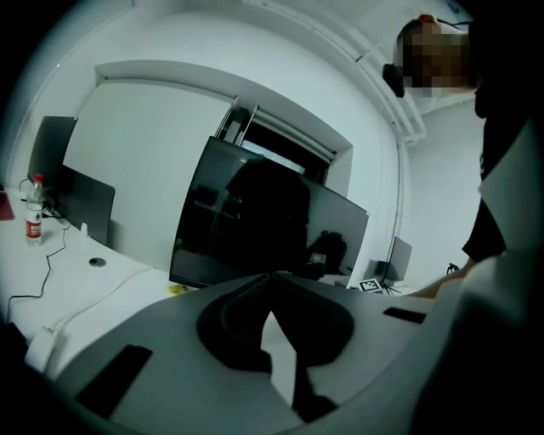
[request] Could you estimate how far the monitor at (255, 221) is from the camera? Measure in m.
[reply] It's about 0.309 meters away.
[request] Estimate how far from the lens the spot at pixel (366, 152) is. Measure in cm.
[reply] I'd say 87.6 centimeters.
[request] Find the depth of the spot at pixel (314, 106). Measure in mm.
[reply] Approximately 663 millimeters.
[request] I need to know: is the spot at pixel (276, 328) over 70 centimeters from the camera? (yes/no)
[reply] no
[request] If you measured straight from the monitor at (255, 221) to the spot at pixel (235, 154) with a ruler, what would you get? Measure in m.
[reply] My estimate is 0.169 meters.
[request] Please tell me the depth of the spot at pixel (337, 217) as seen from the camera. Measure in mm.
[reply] Roughly 395 millimeters from the viewpoint.
